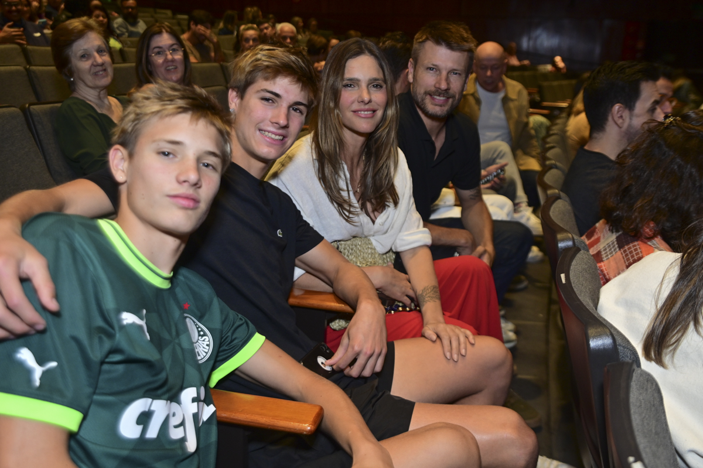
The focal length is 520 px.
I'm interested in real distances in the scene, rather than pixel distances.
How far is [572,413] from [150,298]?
5.86 feet

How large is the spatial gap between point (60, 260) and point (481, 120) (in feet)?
11.4

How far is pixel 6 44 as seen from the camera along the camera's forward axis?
348 centimetres

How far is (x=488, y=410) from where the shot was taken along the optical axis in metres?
1.27

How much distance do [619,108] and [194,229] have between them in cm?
199

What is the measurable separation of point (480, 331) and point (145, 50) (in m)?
1.96

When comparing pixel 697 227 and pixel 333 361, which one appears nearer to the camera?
pixel 697 227

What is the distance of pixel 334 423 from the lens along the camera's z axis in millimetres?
1071

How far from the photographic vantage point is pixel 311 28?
368 inches

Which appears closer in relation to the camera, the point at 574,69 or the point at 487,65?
the point at 487,65

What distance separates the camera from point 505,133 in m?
3.81

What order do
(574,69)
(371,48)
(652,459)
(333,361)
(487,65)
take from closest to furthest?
(652,459)
(333,361)
(371,48)
(487,65)
(574,69)

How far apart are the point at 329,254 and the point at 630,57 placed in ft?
41.6

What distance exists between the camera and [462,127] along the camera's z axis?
91.0 inches

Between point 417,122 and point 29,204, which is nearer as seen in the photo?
point 29,204

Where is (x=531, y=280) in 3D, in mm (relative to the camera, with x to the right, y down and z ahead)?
(1114, 286, 3244)

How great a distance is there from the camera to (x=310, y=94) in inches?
56.6

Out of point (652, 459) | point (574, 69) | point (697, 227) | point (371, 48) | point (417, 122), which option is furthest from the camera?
point (574, 69)

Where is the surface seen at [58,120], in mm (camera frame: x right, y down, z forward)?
(-1020, -396, 1826)

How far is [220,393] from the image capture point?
3.50ft

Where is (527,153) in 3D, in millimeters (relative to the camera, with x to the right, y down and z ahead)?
(1359, -624, 4051)

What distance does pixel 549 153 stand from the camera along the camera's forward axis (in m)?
2.48

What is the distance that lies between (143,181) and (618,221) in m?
1.25
